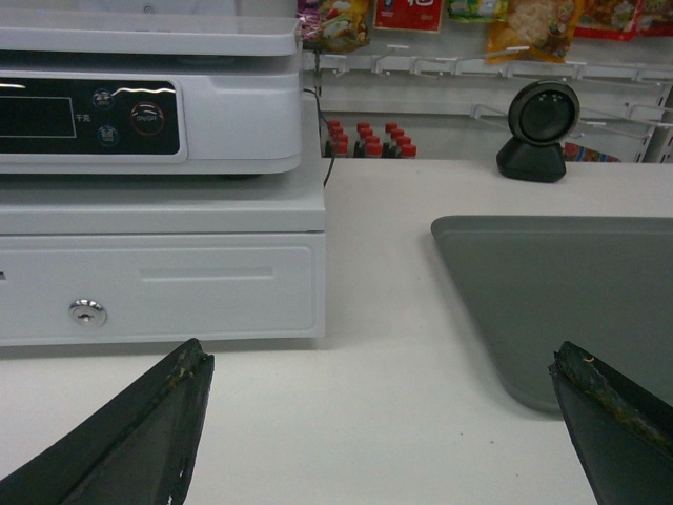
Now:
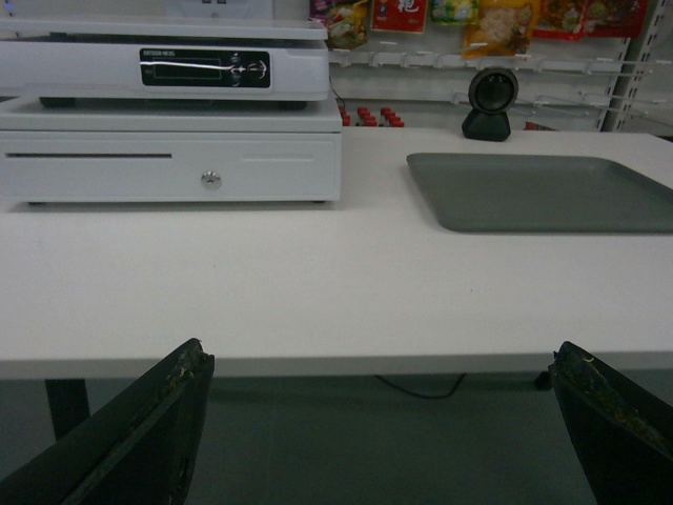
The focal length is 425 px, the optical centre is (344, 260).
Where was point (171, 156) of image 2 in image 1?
[5, 276]
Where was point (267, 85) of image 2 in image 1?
[174, 149]
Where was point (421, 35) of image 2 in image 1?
[435, 34]
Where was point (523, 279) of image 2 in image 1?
out of view
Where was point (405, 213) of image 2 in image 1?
[439, 354]
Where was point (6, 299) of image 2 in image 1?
out of view
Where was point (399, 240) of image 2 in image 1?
[435, 449]
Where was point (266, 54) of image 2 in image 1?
[169, 87]
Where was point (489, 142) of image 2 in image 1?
[537, 184]
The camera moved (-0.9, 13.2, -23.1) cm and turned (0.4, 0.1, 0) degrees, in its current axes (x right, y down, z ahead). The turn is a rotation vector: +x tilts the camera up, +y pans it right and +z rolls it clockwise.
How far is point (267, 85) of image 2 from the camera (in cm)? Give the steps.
Same point in image 1: (174, 149)
Lens distortion: small
Corrected for the turn = (174, 149) rotated by (-0.4, -0.1, 0) degrees = (173, 152)
Shift in x = 173 − 267 = -94 px
Pixels from centre = 173 − 344 = -171 px
Depth = (focal length × move right − pixels from centre × move ahead) / shift = (425 × (-0.9) − (-171) × (-23.1)) / (-94) = (-382.5 − 3950.1) / (-94) = -4332.6 / (-94) = 46.1 cm
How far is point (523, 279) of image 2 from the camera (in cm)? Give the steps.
Same point in image 1: out of view, so can't triangulate
Estimated depth ≈ 40.1 cm
